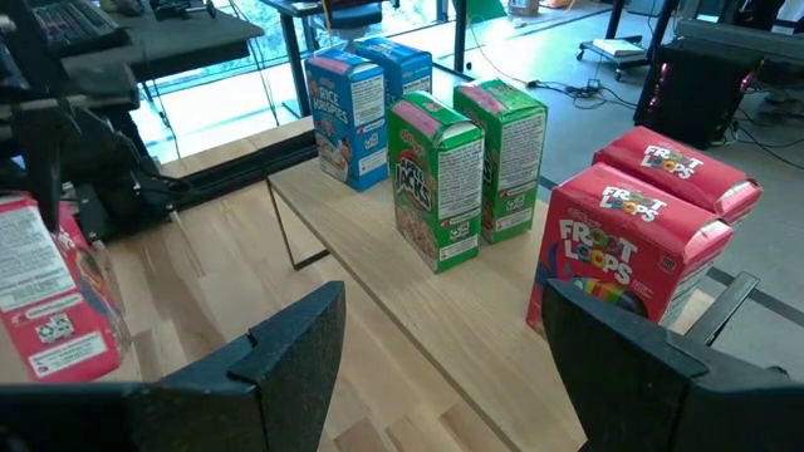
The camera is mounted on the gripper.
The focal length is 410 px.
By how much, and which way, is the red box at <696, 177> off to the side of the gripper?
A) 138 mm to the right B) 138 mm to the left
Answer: A
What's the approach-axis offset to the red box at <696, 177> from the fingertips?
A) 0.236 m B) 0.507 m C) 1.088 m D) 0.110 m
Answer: D
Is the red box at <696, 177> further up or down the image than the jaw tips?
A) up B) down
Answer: A
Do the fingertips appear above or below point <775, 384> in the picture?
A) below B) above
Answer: B
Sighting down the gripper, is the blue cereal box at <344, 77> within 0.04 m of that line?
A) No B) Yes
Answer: A
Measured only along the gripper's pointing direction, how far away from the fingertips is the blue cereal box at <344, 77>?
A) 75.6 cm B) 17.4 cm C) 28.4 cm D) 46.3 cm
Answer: C
